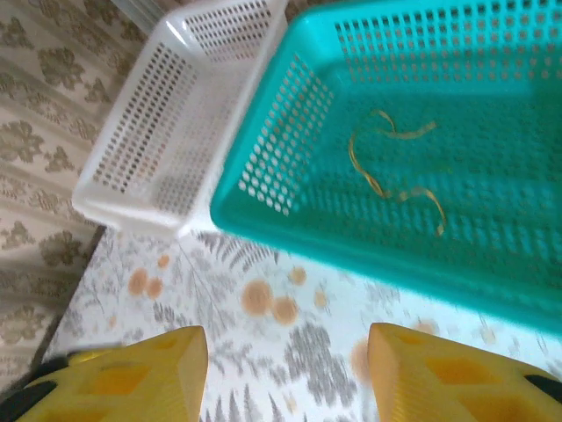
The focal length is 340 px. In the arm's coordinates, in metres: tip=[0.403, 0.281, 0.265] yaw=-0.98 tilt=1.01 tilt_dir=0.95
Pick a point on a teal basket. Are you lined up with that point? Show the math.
Teal basket: at (472, 68)
Where the gripper would land, going straight down: (430, 369)
Offset right in the image ~ 0.099 m
Offset up in the image ~ 0.266 m
Image right, in the arm's axes = (cos(yaw), sin(yaw)) = (cos(-0.98), sin(-0.98)) = (0.557, -0.830)
Image up, in the arm's axes = (-sin(yaw), cos(yaw)) = (0.830, 0.557)
Move = offset right * image right + offset up * image up = 0.099 * (0.557, -0.830) + 0.266 * (0.830, 0.557) = (0.276, 0.066) m
New position = tip + move = (0.403, 0.281) + (0.276, 0.066) = (0.679, 0.347) m
Length of the move = sqrt(0.276**2 + 0.066**2) = 0.284 m
Lined up (within 0.02 m)? 0.284 >= 0.02, so no
